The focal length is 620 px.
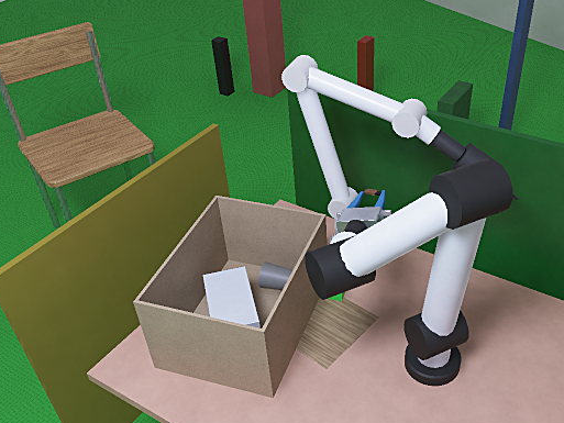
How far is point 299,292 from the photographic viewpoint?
1.436m

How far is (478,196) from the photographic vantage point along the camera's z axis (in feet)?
3.316

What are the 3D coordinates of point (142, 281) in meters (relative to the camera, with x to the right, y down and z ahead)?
(-0.416, 0.212, 1.900)

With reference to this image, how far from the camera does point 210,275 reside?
5.169 feet

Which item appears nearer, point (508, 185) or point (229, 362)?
point (508, 185)

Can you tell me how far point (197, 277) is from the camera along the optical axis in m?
1.595

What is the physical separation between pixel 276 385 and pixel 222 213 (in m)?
0.491

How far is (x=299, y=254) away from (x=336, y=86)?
0.459 meters

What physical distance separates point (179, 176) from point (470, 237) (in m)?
1.043

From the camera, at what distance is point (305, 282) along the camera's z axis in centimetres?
146.5

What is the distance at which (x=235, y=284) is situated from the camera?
1.543 meters

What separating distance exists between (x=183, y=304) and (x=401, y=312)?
546 mm

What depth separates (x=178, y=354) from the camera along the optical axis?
140.7cm

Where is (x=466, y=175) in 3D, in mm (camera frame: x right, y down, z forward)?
(310, -61, 1023)

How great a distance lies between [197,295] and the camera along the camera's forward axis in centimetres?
161.1

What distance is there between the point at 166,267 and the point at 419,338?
590 millimetres

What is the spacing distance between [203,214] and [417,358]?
627mm

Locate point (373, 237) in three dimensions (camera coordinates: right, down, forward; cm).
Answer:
(16.7, 4.8, 112.5)

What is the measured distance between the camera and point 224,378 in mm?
1401
